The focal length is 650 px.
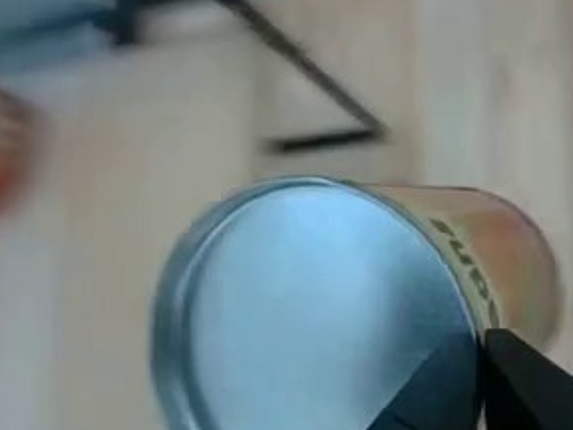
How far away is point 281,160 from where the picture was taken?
455 mm

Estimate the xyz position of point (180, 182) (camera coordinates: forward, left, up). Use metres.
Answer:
(0.298, 0.045, 0.014)

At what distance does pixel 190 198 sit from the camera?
0.294 metres

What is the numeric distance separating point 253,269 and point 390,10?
351 millimetres

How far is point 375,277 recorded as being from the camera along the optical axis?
0.385ft

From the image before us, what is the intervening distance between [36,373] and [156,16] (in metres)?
0.317

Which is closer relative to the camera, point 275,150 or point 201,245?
point 201,245

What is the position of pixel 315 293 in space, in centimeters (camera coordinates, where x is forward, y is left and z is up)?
(12.4, -0.6, -1.5)

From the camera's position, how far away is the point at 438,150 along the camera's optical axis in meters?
0.400

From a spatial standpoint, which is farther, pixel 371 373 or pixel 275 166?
pixel 275 166

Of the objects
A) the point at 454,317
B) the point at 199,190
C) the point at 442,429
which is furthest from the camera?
the point at 199,190

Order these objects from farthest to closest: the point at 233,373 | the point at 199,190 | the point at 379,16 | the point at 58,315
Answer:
the point at 379,16 > the point at 58,315 > the point at 199,190 > the point at 233,373

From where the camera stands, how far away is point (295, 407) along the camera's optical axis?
0.125 metres

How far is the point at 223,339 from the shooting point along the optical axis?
5.25 inches

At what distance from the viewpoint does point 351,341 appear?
0.120 meters

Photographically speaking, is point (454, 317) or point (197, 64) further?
point (197, 64)

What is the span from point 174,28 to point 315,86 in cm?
13.8

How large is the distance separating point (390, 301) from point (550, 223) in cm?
27.5

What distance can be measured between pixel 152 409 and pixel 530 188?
0.237 metres

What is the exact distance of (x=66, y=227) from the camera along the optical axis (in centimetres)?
32.4

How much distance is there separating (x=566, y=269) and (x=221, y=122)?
0.204 m

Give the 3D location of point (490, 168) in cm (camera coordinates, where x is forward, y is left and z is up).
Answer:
(38.0, -12.4, 2.9)

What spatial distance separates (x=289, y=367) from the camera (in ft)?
0.415
